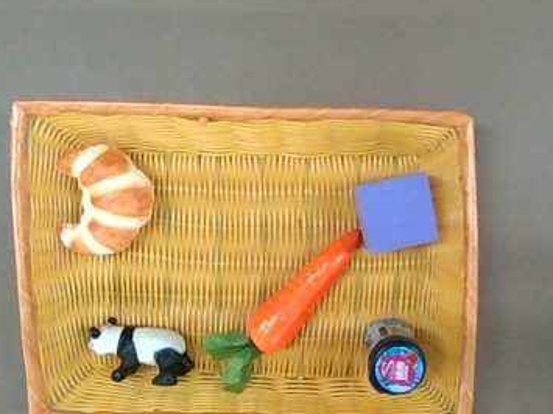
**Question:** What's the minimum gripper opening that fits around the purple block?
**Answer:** 6.3cm.

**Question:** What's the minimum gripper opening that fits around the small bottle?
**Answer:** 4.6cm.

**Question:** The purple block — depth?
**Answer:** 51.9cm.

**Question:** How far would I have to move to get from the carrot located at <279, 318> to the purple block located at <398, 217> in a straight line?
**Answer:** 14.0cm.

